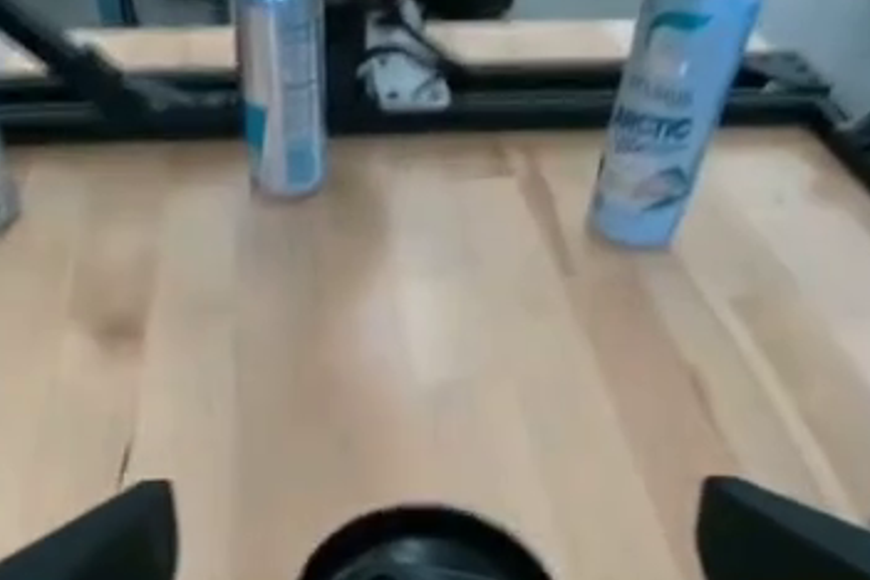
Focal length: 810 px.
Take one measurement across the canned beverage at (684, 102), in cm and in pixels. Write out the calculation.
Real size ≈ 5.4 cm
Endpoints: (624, 82), (720, 114)
Size in the image = √((720 − 624)² + (114 − 82)²) = 101 px
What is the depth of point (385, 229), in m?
0.502
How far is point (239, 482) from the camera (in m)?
0.367
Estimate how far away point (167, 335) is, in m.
0.432
